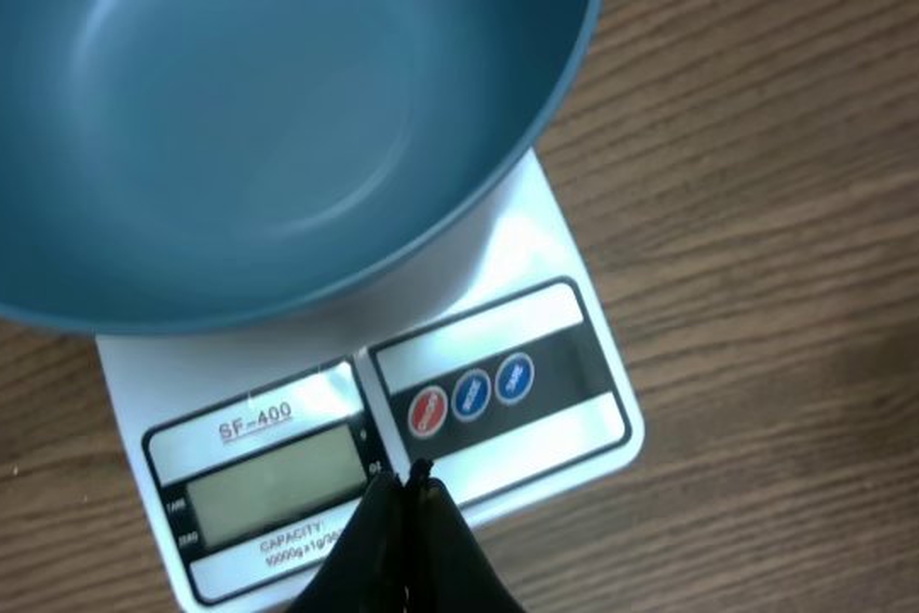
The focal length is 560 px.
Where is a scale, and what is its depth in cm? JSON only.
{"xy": [453, 366], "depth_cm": 17.1}
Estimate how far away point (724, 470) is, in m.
0.185
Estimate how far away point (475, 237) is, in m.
0.176
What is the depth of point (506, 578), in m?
0.178
